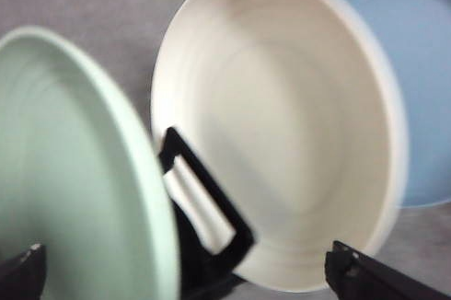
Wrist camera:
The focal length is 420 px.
### From the wrist camera view, how far is the green plate at (66, 176) from the fingertips?
A: 13.7 cm
B: 4.2 cm
C: 2.3 cm
D: 7.6 cm
A

### From the fingertips, how far forward (along the gripper axis) is the blue plate at (416, 1)?
A: 25.9 cm
B: 16.8 cm
A

### From the end effector's own viewpoint, up or down to point at the blue plate at (416, 1)?
A: down
B: up
B

### does the gripper need to shift right to line up with the blue plate at (416, 1)
A: No
B: Yes
B

